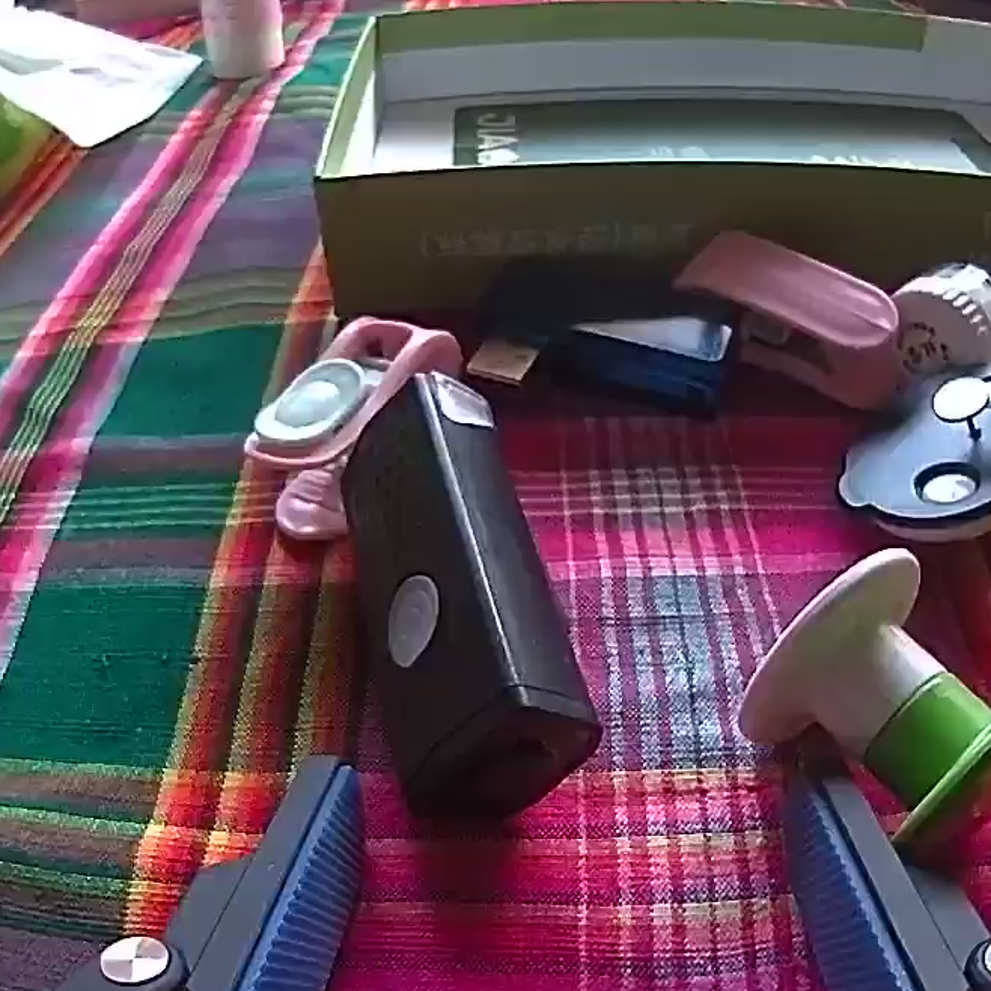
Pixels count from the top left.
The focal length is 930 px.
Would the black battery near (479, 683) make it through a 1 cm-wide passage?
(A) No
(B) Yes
A
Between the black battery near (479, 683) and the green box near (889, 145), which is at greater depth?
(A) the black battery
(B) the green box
B
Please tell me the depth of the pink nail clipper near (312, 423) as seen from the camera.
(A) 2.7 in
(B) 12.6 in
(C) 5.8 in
C
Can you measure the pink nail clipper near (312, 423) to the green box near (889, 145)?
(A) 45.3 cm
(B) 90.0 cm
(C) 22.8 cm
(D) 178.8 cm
C
